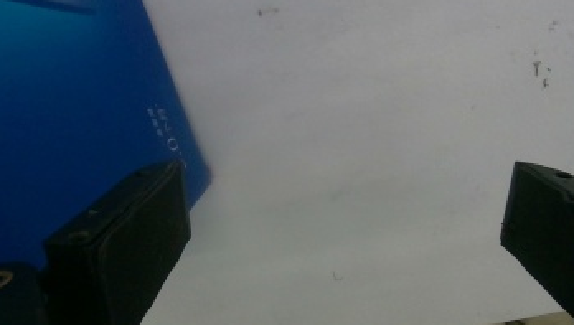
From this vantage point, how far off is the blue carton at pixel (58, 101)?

11.1 centimetres.

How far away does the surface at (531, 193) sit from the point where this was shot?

7.7 centimetres.

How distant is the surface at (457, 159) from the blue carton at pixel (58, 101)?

18.5 centimetres.

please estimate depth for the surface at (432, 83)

18.2 centimetres.

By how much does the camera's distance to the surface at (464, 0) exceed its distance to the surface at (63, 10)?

4.6 centimetres.

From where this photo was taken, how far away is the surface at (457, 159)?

19.5 centimetres.

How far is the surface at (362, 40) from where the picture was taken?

17.8 centimetres.

